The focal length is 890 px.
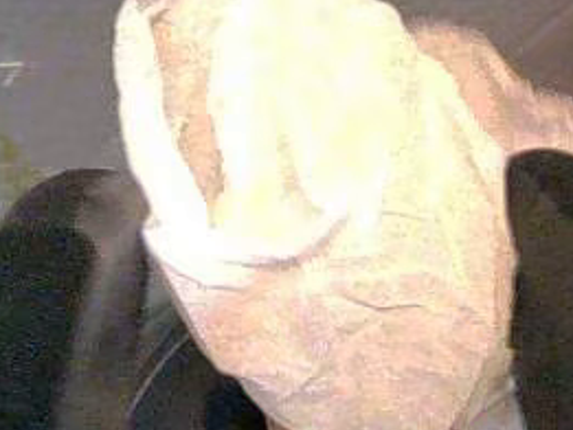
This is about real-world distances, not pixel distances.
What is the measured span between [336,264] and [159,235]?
0.018 m

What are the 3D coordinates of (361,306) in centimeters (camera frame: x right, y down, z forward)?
(0.7, 0.9, 8.9)

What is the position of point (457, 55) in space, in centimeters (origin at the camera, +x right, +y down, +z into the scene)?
(2.2, -2.0, 11.5)

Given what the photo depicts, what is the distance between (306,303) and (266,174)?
0.013 m

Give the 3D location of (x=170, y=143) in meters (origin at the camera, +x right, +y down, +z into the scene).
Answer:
(-0.012, -0.007, 0.089)

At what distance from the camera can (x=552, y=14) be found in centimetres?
27.0

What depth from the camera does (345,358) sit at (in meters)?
0.091

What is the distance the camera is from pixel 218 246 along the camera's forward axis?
0.281 ft

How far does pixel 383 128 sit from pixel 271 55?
14 mm

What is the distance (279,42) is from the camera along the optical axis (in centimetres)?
9.4

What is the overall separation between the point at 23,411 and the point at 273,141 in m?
0.040

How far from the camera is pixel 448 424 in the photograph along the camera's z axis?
95 millimetres

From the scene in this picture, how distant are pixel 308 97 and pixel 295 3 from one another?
0.038ft

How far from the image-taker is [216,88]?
0.092m

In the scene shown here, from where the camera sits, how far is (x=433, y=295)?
9.0 centimetres

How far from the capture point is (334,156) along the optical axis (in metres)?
0.091

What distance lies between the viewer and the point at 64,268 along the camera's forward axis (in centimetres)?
7.2
